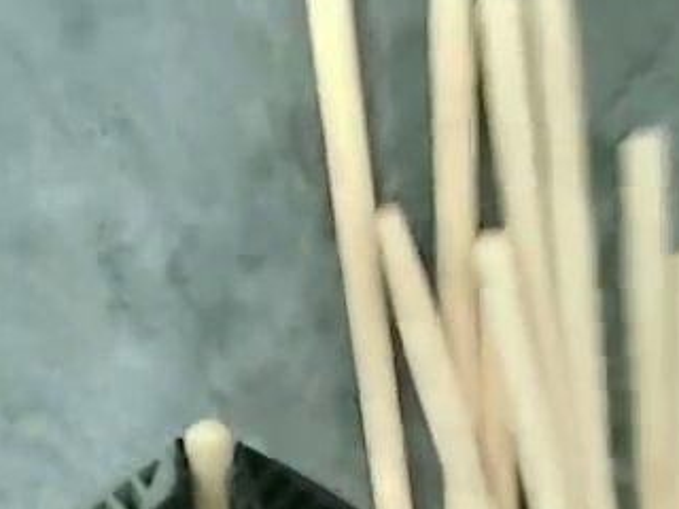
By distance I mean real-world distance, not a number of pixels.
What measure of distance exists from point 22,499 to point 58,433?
13 mm

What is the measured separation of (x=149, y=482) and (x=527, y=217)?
0.069m

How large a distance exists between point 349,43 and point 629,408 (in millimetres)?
76

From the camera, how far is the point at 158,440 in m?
0.151

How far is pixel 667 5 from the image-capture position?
154 mm

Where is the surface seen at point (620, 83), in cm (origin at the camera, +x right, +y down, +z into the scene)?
(4.3, -2.6, 15.5)

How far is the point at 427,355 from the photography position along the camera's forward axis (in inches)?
5.80

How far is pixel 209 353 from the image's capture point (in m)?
0.151

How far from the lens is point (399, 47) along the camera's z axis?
0.149 meters

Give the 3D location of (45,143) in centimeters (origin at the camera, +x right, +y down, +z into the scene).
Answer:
(-4.4, -1.7, 14.5)

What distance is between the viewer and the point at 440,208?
151 mm

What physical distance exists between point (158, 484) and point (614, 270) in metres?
0.084

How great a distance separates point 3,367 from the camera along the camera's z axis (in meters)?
0.149

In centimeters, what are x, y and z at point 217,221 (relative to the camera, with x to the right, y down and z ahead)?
(-1.9, -0.5, 15.0)

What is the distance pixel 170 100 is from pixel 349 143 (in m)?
0.027

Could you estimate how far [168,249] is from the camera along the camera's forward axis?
0.149m

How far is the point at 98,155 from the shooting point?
0.479ft

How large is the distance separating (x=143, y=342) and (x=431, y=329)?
0.045 meters
